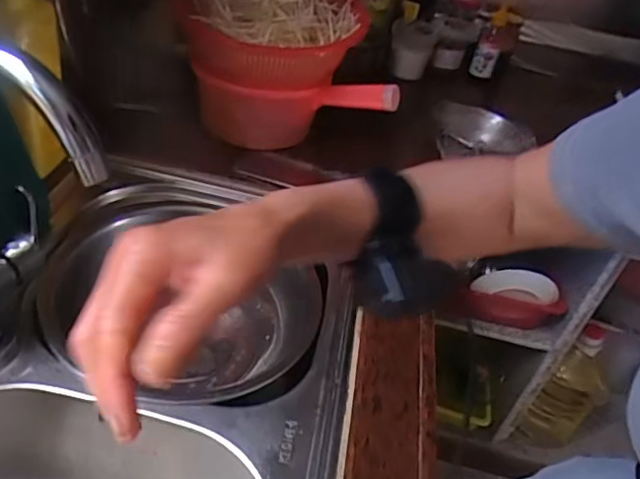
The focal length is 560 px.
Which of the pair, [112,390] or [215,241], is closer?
[112,390]

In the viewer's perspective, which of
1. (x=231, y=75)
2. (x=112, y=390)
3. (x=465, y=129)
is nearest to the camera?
(x=112, y=390)

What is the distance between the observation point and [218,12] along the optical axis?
763 mm

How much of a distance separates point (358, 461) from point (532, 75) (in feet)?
3.67

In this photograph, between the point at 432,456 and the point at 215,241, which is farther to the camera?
the point at 432,456

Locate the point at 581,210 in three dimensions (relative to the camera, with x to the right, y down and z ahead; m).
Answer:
(0.143, -0.016, 0.324)

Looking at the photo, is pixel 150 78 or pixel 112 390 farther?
pixel 150 78

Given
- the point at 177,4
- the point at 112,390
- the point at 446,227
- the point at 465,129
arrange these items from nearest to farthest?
the point at 112,390 < the point at 446,227 < the point at 177,4 < the point at 465,129

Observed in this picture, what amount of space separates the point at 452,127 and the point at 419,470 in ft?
2.10

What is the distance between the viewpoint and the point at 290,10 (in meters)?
0.81

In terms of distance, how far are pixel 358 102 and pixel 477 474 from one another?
1.05 m

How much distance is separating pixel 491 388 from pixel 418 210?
1163mm

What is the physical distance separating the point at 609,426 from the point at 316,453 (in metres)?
1.27

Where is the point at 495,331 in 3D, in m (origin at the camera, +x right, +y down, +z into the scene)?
(0.363, 0.191, 1.216)

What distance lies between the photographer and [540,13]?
1.38 meters

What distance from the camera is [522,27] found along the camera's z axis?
4.115ft

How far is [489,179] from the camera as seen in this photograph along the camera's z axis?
0.38m

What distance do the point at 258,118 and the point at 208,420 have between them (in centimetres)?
47.4

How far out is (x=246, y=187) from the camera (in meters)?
0.81

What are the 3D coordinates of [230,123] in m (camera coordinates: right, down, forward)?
(-0.142, -0.182, 0.869)

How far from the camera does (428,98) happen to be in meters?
1.27

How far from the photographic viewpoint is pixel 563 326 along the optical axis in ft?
3.89

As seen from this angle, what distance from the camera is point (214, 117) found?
89.7 cm
